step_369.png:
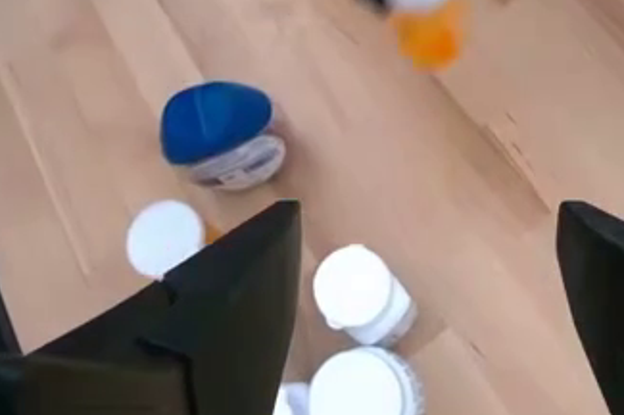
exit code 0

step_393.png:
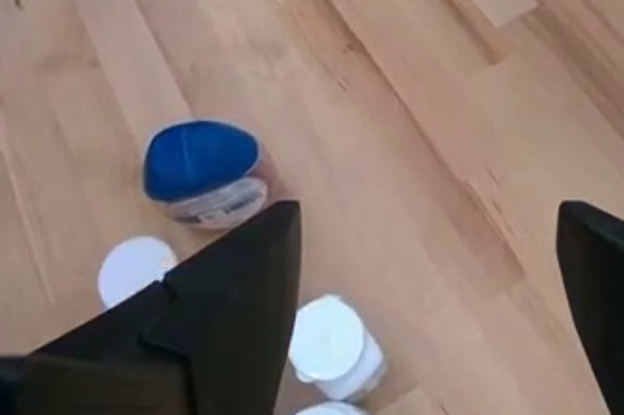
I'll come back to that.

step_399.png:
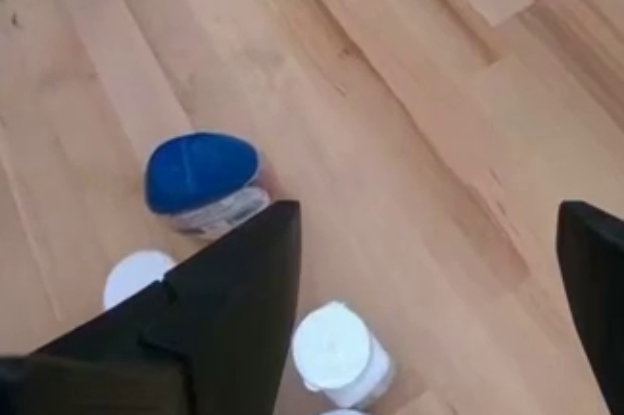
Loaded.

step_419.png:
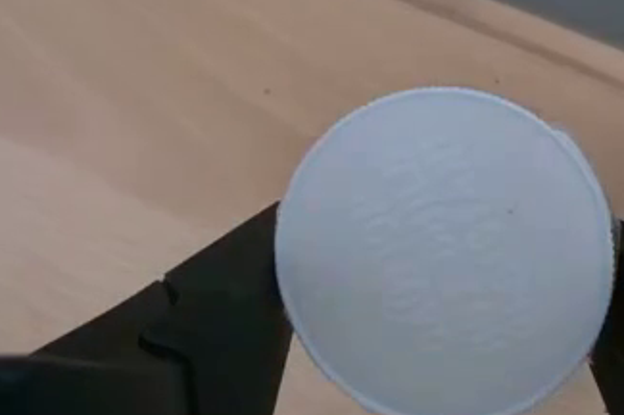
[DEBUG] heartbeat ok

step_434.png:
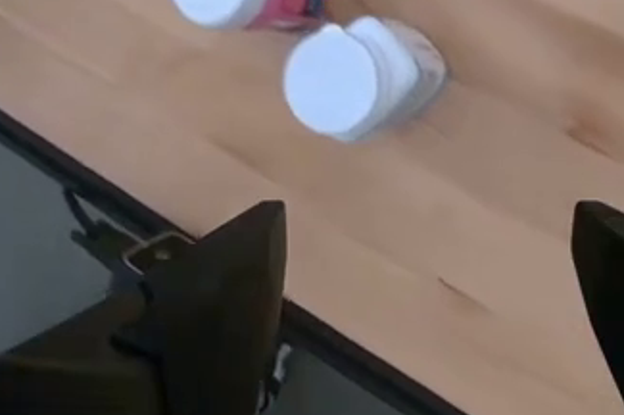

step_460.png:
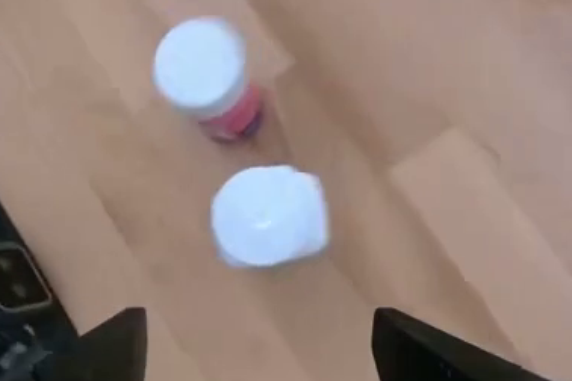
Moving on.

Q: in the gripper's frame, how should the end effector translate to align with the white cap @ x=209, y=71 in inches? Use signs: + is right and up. (-0.6, 2.0)
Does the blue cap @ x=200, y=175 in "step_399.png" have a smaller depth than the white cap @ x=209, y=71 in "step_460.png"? No
